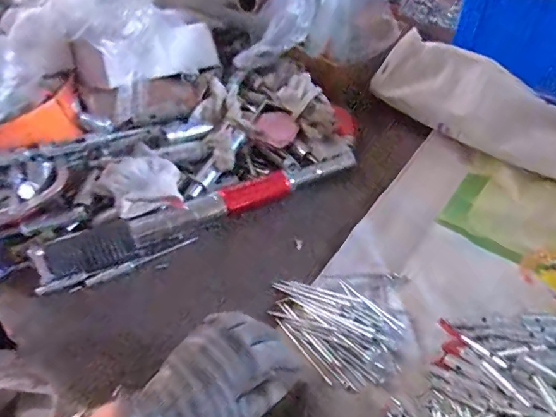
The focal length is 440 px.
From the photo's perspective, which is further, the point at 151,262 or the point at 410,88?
the point at 410,88

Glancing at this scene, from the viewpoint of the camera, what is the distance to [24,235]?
21.06 inches

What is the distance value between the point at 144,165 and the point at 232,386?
0.976 feet

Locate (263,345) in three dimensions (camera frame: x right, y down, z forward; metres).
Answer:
(-0.011, 0.111, 0.360)

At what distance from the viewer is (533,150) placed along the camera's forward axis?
0.549 m

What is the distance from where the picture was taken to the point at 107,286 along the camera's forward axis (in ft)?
1.647

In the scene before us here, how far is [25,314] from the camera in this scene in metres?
0.474

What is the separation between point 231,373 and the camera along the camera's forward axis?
1.109ft

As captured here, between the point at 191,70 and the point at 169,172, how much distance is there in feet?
0.536

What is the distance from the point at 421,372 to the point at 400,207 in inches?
7.97

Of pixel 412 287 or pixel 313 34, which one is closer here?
pixel 412 287

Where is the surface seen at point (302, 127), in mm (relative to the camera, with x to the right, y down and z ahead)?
(34, -112, 606)

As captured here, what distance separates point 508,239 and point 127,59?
1.683ft

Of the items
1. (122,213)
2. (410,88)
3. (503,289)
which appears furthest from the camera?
(410,88)

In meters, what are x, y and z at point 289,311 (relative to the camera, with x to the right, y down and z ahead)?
(0.013, 0.108, 0.465)

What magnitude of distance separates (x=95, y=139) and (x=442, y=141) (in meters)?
0.462

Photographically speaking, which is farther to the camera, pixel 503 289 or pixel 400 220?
pixel 400 220

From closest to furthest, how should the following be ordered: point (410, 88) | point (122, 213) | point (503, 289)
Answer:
point (503, 289) < point (122, 213) < point (410, 88)

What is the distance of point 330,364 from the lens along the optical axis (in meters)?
0.420

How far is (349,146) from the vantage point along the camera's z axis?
605 millimetres

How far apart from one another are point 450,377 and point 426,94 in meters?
0.367

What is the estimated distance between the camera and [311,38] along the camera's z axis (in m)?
0.605

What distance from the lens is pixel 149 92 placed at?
57.1 cm
